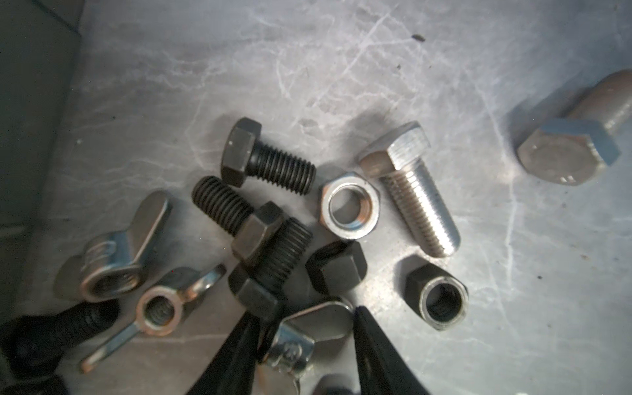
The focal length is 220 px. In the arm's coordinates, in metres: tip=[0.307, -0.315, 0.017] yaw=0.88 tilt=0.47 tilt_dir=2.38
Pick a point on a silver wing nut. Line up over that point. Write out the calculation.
Silver wing nut: pixel (308, 328)
Spot straight below the gripper: (306, 321)
Gap right in the picture ≈ 0.000 m
Gap up in the picture ≈ 0.003 m
Picture right, in the arm's axes = (cos(yaw), sin(yaw)) = (cos(0.88), sin(0.88)) = (0.637, 0.771)
Picture up, in the arm's axes = (-sin(yaw), cos(yaw)) = (-0.771, 0.637)
Move = gap right × picture right + gap up × picture up = 0.000 × (0.637, 0.771) + 0.003 × (-0.771, 0.637) = (-0.002, 0.002) m
New position = tip + move = (0.307, -0.315) + (-0.002, 0.002) = (0.305, -0.313) m
Distance to move = √((-0.002)² + 0.002²) = 0.003 m
Lined up to begin with (within 0.02 m)? 0.003 < 0.02, so yes
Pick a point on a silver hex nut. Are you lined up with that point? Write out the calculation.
Silver hex nut: pixel (349, 205)
Spot straight below the gripper: (306, 321)
Gap right in the picture ≈ 0.019 m
Gap up in the picture ≈ 0.046 m
Picture right, in the arm's axes = (cos(yaw), sin(yaw)) = (cos(0.88), sin(0.88)) = (0.637, 0.771)
Picture up, in the arm's axes = (-sin(yaw), cos(yaw)) = (-0.771, 0.637)
Move = gap right × picture right + gap up × picture up = 0.019 × (0.637, 0.771) + 0.046 × (-0.771, 0.637) = (-0.023, 0.044) m
New position = tip + move = (0.307, -0.315) + (-0.023, 0.044) = (0.284, -0.271) m
Distance to move = √((-0.023)² + 0.044²) = 0.050 m
Lined up (within 0.02 m)? 0.050 ≥ 0.02, so no
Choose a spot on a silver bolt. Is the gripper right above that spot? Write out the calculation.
Silver bolt: pixel (414, 191)
Spot straight below the gripper: (306, 321)
Gap right in the picture ≈ 0.040 m
Gap up in the picture ≈ 0.052 m
Picture right, in the arm's axes = (cos(yaw), sin(yaw)) = (cos(0.88), sin(0.88)) = (0.637, 0.771)
Picture up, in the arm's axes = (-sin(yaw), cos(yaw)) = (-0.771, 0.637)
Move = gap right × picture right + gap up × picture up = 0.040 × (0.637, 0.771) + 0.052 × (-0.771, 0.637) = (-0.015, 0.064) m
New position = tip + move = (0.307, -0.315) + (-0.015, 0.064) = (0.292, -0.251) m
Distance to move = √((-0.015)² + 0.064²) = 0.066 m
Lined up (within 0.02 m)? 0.066 ≥ 0.02, so no
